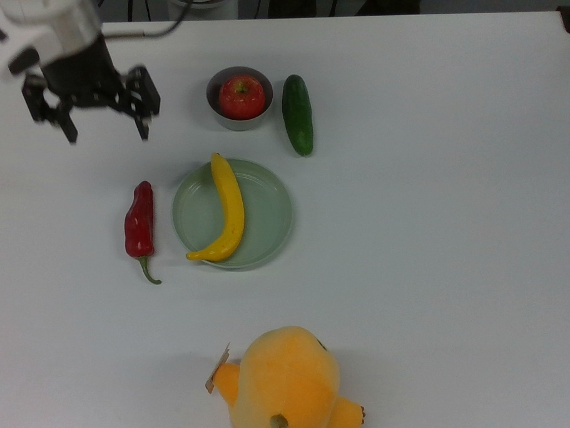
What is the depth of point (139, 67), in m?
0.628
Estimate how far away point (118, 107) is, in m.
0.645
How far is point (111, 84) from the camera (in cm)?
62.3
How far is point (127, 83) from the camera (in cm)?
63.1
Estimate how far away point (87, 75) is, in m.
0.584
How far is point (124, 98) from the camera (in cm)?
65.5
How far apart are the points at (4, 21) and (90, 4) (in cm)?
8.1
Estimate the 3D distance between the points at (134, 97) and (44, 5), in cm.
17.9
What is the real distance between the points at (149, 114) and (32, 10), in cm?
18.8
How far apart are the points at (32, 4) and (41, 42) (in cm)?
3.6
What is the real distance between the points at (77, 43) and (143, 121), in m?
0.151
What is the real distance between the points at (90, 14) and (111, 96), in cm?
11.6
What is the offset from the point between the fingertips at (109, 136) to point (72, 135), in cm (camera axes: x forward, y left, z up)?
-0.8, 4.5, 0.0
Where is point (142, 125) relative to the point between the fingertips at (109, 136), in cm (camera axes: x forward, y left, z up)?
-2.8, -4.8, 0.9
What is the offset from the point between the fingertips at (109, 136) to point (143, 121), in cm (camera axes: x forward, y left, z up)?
-3.4, -5.0, 1.3
